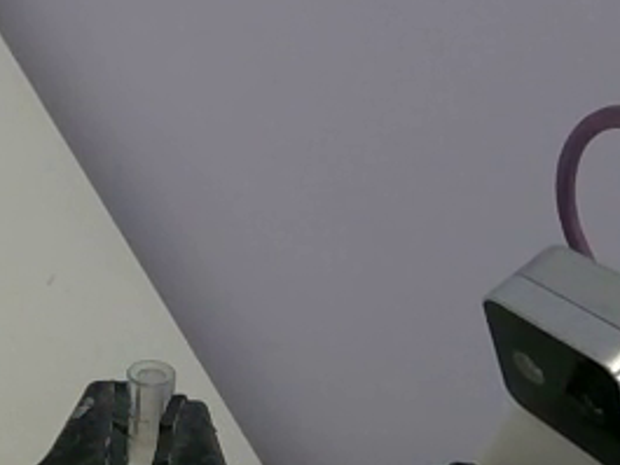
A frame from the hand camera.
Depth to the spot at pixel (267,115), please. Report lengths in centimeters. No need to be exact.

around 81 centimeters

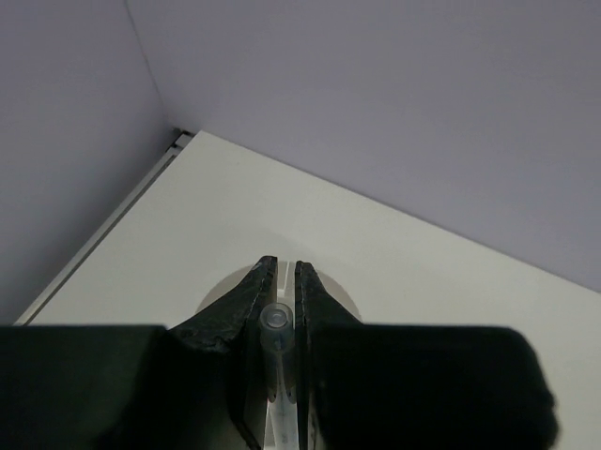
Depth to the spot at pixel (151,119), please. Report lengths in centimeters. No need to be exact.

around 52 centimeters

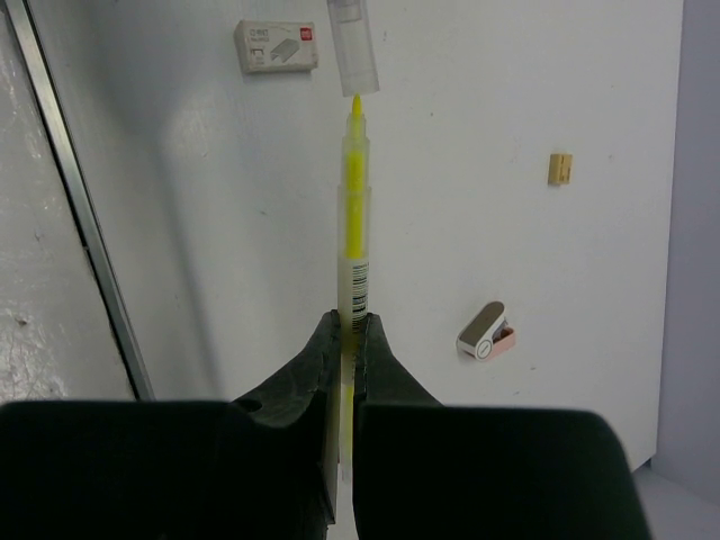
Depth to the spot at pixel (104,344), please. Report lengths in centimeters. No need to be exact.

around 30 centimeters

